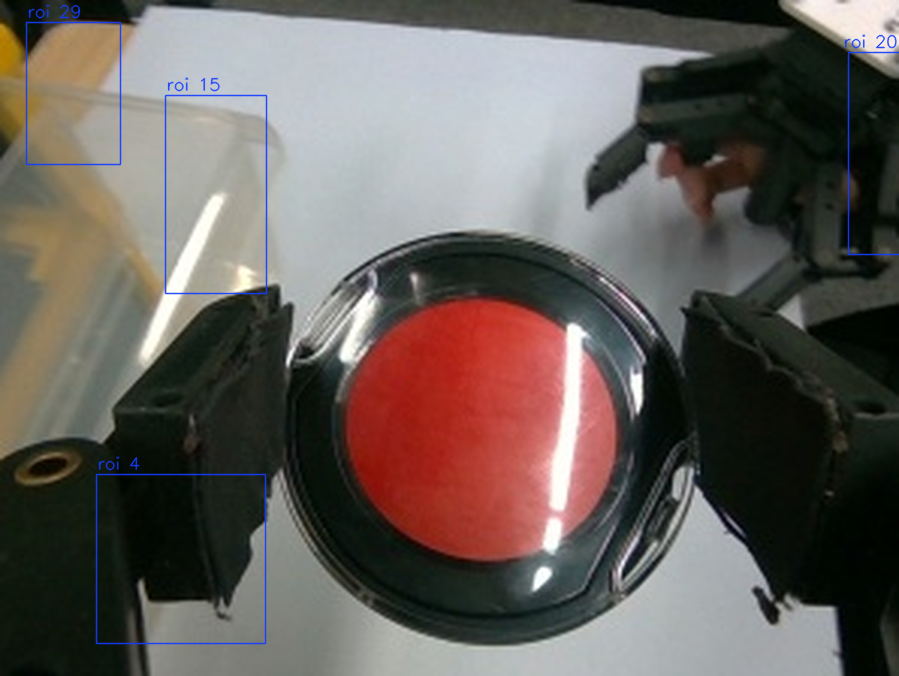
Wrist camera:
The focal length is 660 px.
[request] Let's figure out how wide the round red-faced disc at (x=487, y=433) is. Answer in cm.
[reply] 3.4
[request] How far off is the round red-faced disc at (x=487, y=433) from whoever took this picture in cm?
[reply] 8.4
